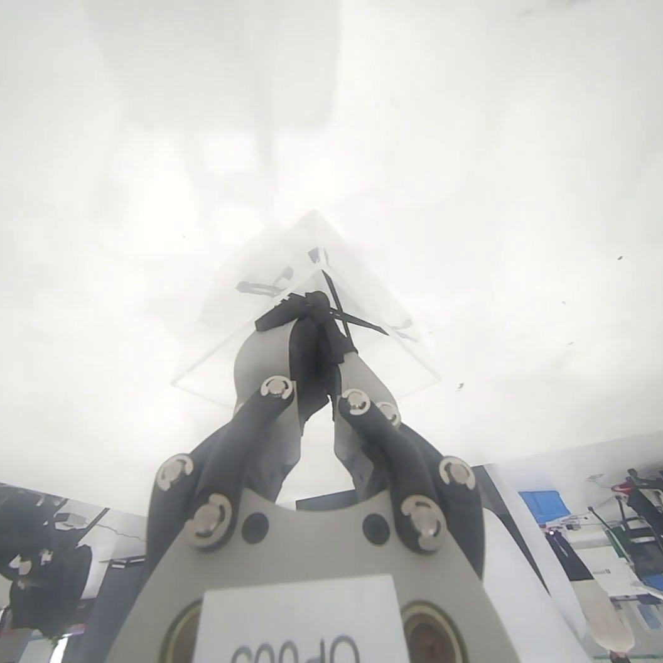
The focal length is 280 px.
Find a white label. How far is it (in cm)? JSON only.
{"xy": [347, 620], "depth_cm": 4.7}
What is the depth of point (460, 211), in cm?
12.5
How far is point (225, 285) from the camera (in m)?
0.14
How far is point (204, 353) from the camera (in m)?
0.18
